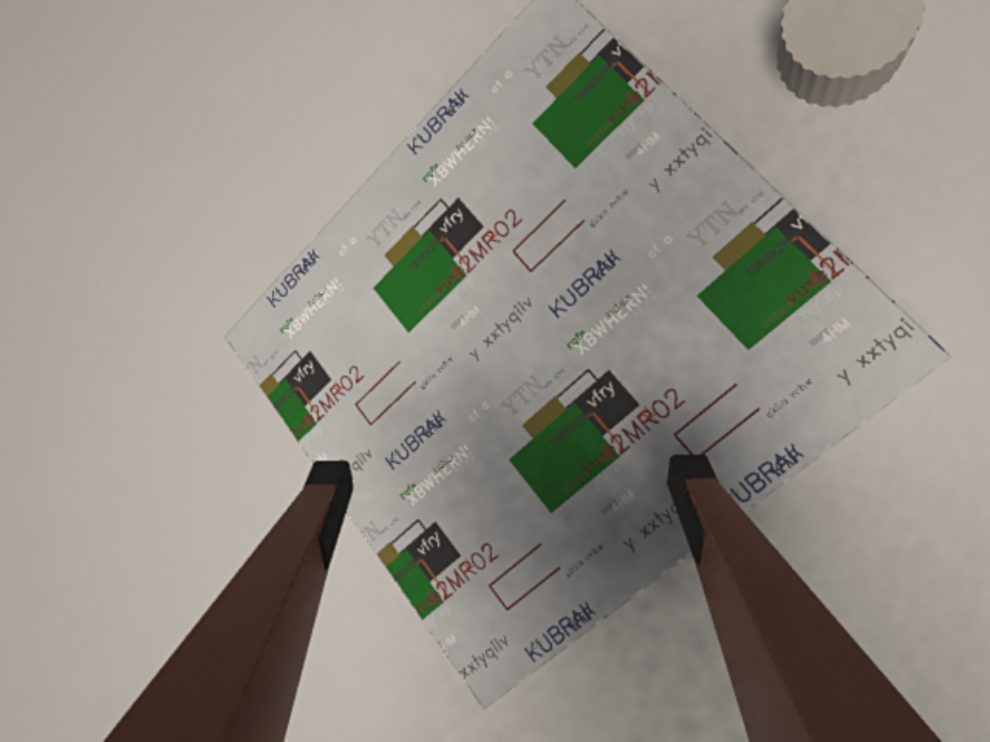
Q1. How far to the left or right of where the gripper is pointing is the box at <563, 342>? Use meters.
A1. Best guess: 0.02 meters right.

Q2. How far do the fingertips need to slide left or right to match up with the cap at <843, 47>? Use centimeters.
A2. Maybe 10 centimeters right.

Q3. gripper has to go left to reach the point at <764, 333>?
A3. nope

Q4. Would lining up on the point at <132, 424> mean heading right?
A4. nope

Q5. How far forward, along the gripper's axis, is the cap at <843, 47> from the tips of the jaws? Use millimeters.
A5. About 98 millimeters along the axis.

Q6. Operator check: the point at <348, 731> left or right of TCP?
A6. The answer is left.

